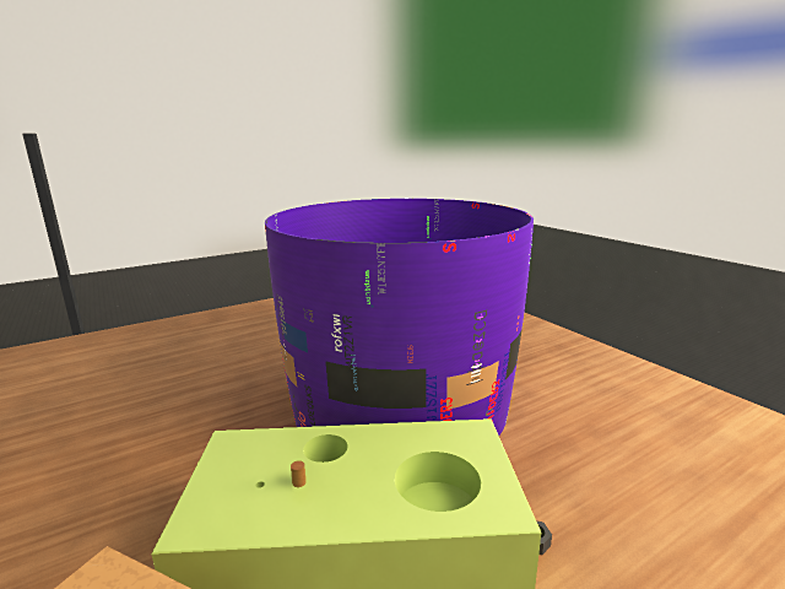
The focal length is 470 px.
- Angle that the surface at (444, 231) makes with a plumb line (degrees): 1
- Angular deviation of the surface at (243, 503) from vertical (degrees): 90
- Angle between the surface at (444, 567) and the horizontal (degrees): 90
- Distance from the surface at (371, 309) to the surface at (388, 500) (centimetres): 10.6
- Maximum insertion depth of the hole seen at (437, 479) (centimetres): 2.1
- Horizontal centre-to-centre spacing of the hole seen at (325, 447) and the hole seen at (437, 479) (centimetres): 6.6
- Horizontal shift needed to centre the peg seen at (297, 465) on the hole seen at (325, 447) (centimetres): 3.0
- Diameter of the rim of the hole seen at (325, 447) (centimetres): 2.5
